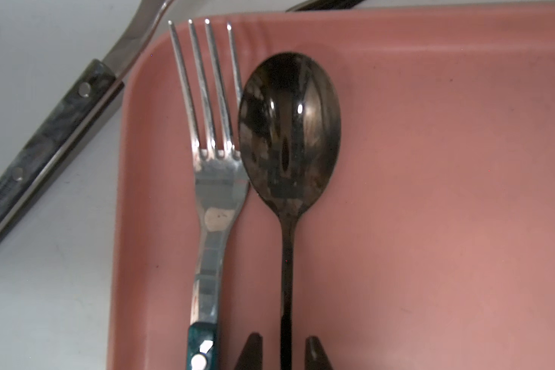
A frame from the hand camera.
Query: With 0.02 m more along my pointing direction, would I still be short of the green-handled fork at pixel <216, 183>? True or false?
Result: true
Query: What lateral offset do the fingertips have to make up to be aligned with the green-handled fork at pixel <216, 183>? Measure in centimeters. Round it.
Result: left: 3 cm
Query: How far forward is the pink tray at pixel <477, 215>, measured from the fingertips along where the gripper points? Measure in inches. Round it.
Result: about 1 in
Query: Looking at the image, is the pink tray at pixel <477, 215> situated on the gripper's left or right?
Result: right
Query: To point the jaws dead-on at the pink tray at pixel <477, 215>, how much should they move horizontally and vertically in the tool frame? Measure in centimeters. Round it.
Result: right: 7 cm / up: 4 cm
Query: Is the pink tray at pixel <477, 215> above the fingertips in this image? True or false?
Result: true
